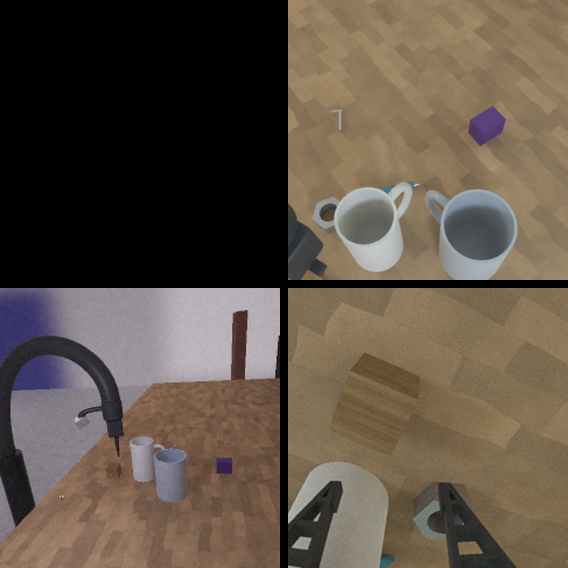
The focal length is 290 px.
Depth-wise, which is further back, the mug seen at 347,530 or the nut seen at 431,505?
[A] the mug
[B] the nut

[B] the nut

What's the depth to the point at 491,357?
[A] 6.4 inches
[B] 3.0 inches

[A] 6.4 inches

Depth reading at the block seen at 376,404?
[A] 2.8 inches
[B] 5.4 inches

[B] 5.4 inches

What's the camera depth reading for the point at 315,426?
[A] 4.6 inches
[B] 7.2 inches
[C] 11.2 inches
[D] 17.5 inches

[B] 7.2 inches

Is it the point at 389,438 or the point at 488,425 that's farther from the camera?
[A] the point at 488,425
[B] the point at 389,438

[A] the point at 488,425

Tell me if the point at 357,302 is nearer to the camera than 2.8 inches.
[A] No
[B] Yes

[A] No

